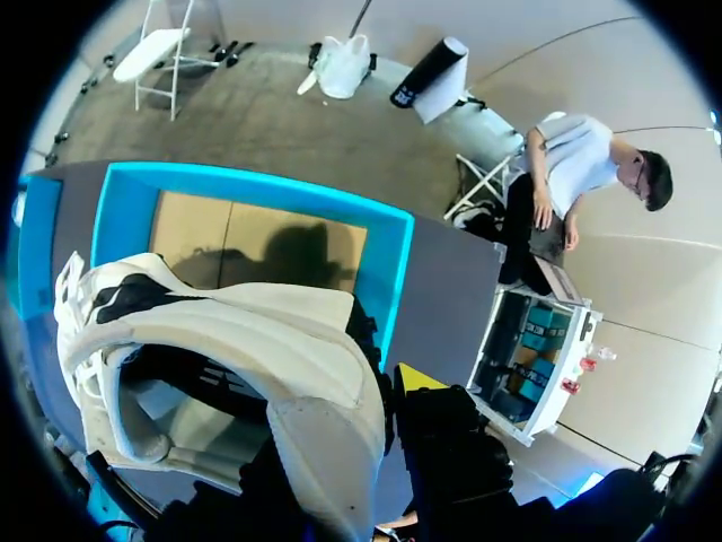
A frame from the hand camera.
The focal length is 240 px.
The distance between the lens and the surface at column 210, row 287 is 11.4 in.
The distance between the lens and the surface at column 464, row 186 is 53.1 in.
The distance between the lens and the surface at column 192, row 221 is 10.5 in.
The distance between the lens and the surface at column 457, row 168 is 51.8 in.
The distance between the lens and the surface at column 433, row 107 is 41.7 in.
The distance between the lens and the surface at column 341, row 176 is 42.7 in.
